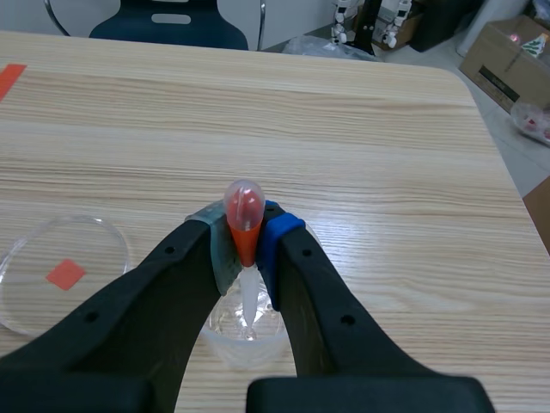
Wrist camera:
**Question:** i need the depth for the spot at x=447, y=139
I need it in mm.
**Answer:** About 368 mm.

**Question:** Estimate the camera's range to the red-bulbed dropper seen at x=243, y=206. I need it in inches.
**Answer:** About 4.0 in.

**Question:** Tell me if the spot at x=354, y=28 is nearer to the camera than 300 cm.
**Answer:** Yes.

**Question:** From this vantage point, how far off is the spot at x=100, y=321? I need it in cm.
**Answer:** About 6.3 cm.

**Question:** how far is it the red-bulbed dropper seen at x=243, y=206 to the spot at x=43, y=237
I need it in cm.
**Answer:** About 23.9 cm.

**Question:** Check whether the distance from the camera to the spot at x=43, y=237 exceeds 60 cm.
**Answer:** No.

